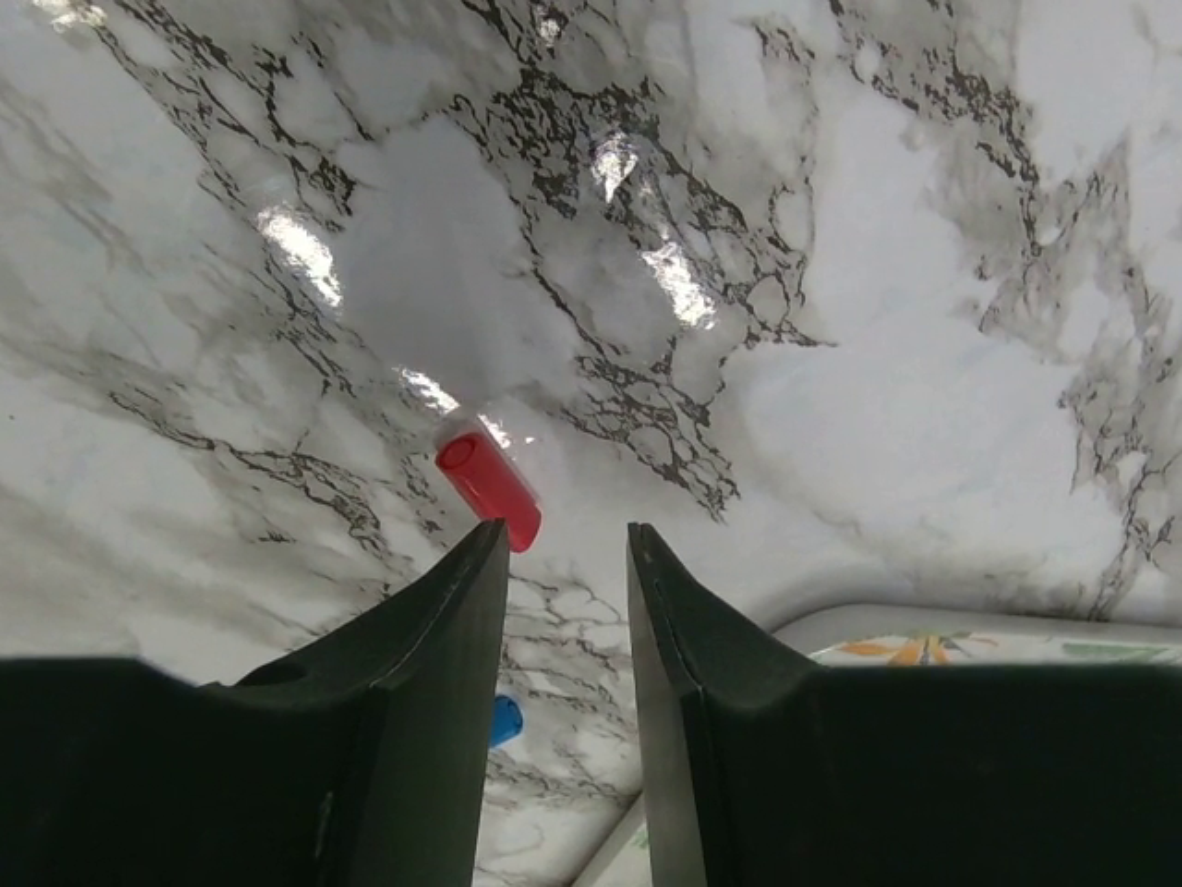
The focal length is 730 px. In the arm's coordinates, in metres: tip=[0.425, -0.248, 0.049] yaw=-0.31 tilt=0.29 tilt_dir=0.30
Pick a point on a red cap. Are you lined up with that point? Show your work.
Red cap: at (473, 462)
Where the gripper would land: (539, 452)
Error right in the picture ≈ -0.015 m
Error up in the picture ≈ 0.006 m
Picture right, in the arm's axes = (cos(yaw), sin(yaw)) = (cos(-0.31), sin(-0.31)) = (0.952, -0.305)
Picture up, in the arm's axes = (-sin(yaw), cos(yaw)) = (0.305, 0.952)
Move = error right × picture right + error up × picture up = -0.015 × (0.952, -0.305) + 0.006 × (0.305, 0.952) = (-0.012, 0.010) m
New position = tip + move = (0.425, -0.248) + (-0.012, 0.010) = (0.413, -0.238) m
Length of the move = √((-0.012)² + 0.010²) = 0.016 m
Lined up (within 0.02 m)? 0.016 < 0.02, so yes
